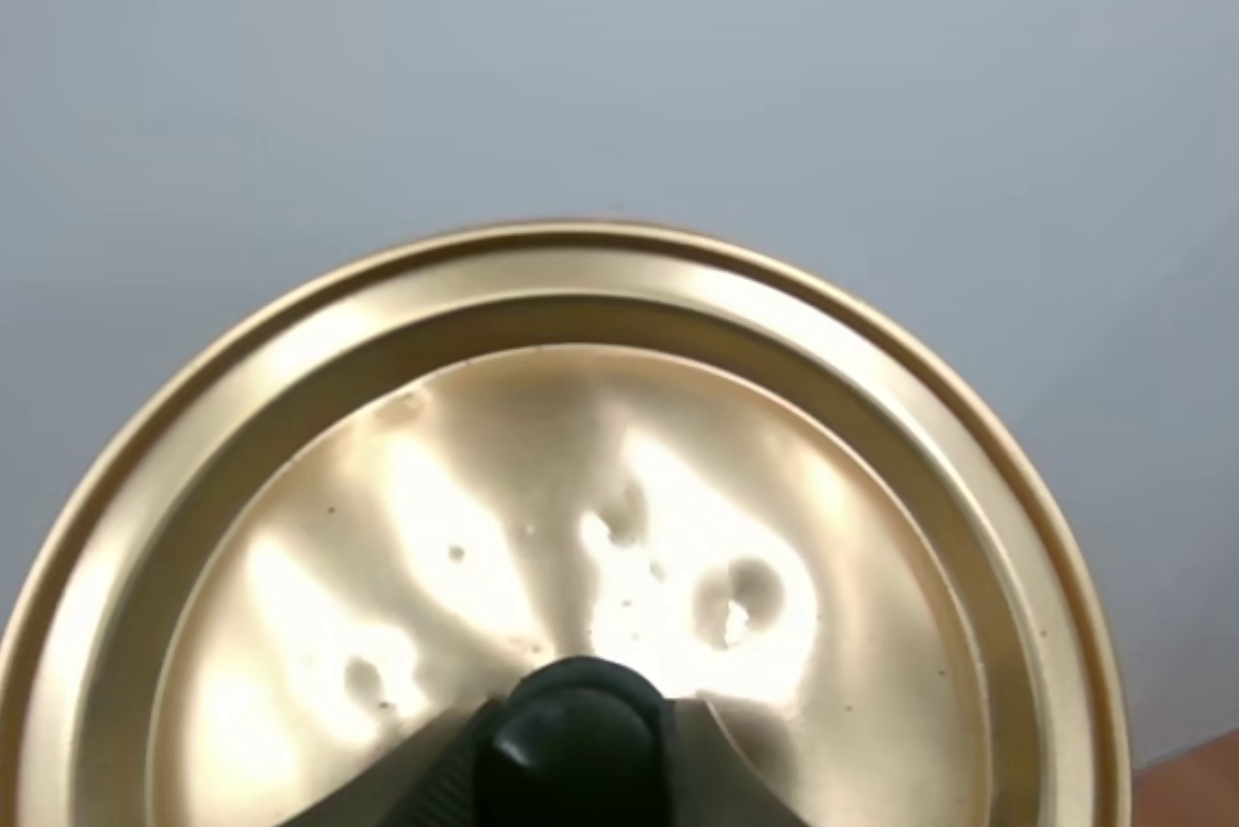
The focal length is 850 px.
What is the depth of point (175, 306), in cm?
25.1
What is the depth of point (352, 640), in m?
0.139
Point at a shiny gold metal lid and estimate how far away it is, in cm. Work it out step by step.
Location: (491, 452)
Endpoints: (40, 559), (1108, 644)
Apparent size = sqrt((1108 - 40)^2 + (644 - 559)^2) = 1071 px
True size: about 16.7 cm
Distance from the camera = focal length * true size / apparent size = 850 * 16.7 / 1071 = 13.3 cm
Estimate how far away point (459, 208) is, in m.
0.273
